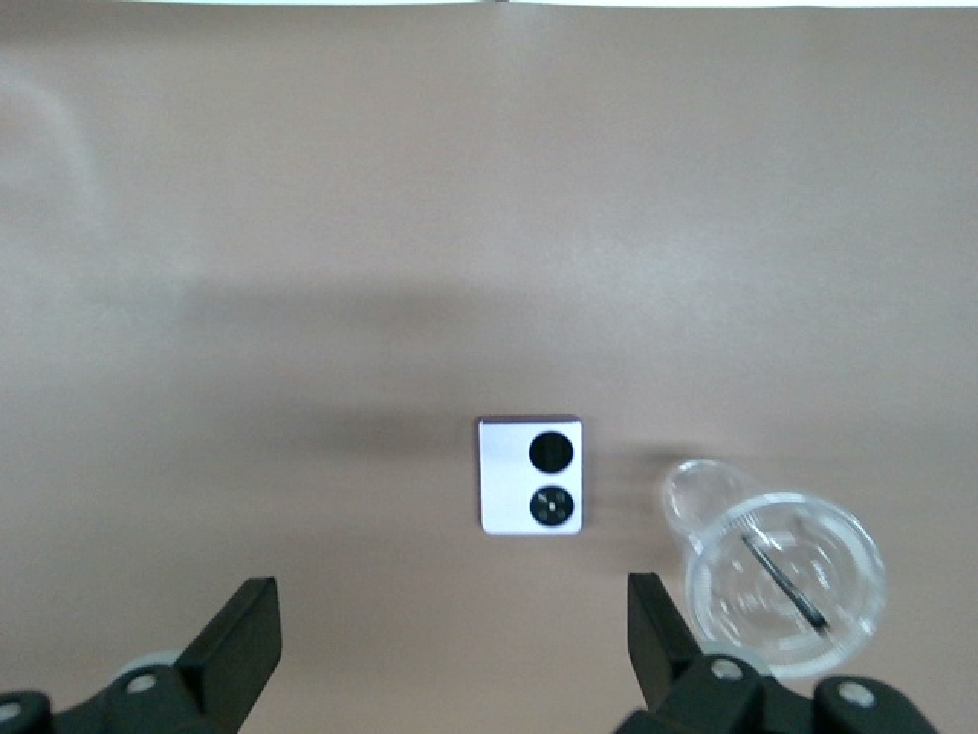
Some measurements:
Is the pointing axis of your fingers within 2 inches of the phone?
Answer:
No
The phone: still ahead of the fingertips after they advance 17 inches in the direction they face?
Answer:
No
